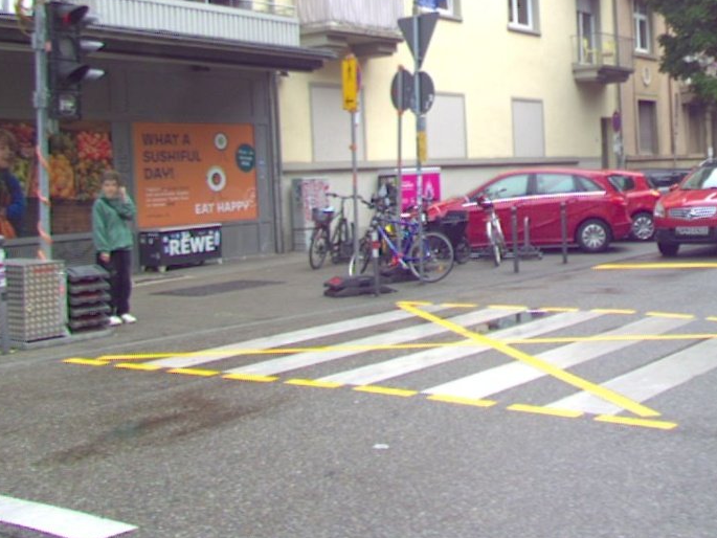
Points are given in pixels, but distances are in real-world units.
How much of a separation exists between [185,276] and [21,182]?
2.88 meters

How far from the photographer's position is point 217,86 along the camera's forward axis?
19.4 meters

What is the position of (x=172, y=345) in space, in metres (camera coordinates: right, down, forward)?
(-1.75, 0.70, 10.62)

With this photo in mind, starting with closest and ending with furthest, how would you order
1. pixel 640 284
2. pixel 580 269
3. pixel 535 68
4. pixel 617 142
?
pixel 640 284 < pixel 580 269 < pixel 535 68 < pixel 617 142

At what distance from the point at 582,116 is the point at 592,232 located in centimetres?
1293

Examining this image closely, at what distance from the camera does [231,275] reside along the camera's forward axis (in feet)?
57.6

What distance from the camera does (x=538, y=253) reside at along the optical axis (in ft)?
57.7

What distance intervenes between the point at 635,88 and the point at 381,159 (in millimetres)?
13967

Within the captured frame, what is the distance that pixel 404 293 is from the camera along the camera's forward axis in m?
14.1

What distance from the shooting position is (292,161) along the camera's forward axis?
21.1 meters

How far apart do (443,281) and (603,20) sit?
20.3 metres

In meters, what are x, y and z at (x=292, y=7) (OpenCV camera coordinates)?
(-1.28, -5.09, 21.02)

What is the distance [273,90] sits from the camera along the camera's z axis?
20.7m

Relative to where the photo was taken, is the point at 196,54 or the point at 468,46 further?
the point at 468,46

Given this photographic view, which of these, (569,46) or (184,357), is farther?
(569,46)

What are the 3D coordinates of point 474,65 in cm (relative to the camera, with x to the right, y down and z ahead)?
(295, -501, 2611)

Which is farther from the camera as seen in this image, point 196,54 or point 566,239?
point 566,239

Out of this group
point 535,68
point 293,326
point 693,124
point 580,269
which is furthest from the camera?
point 693,124

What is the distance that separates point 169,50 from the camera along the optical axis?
16337mm

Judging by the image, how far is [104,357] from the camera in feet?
34.2

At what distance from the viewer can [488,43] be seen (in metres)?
26.6

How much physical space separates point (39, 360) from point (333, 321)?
9.63 ft

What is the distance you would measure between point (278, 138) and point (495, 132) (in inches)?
320
